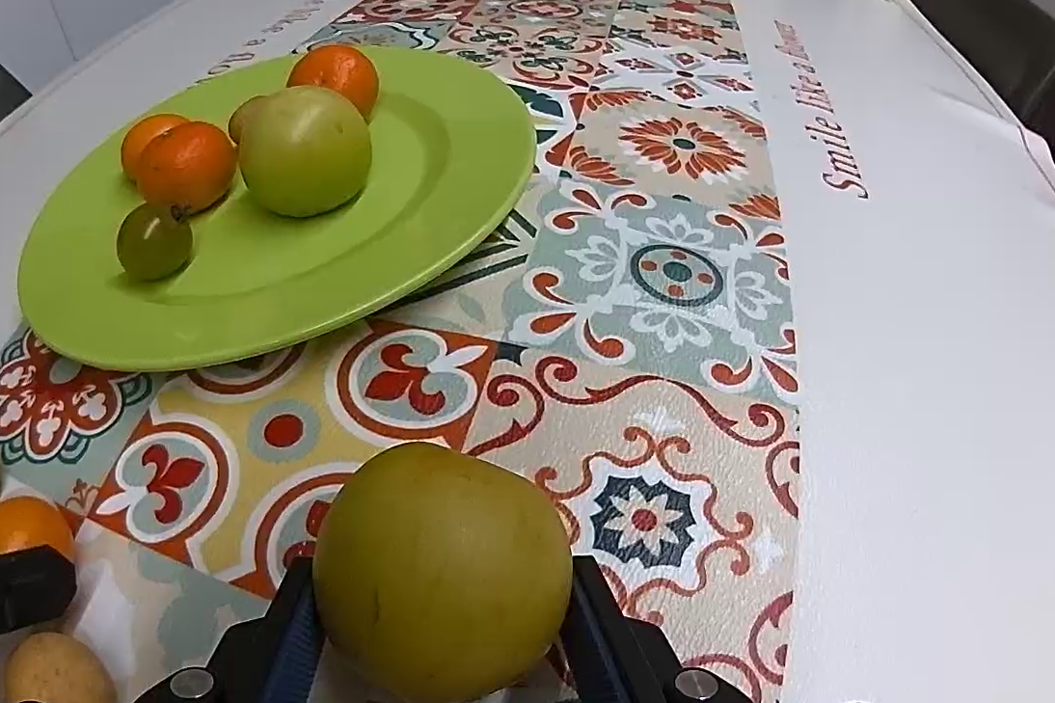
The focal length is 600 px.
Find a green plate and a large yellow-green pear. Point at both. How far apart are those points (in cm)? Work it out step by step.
Green plate: pixel (265, 279), depth ≈ 19.0 cm
Large yellow-green pear: pixel (442, 566), depth ≈ 8.5 cm
Offset in the image plane ≈ 8.9 cm
Depth offset = 19.0 - 8.5 = 10.5 cm
Total distance = √(offset in the image plane² + depth offset²) = √(8.9² + 10.5²) = 13.8 cm
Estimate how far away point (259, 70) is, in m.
0.27
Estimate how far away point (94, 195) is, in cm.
22.7
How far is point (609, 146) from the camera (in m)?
0.23
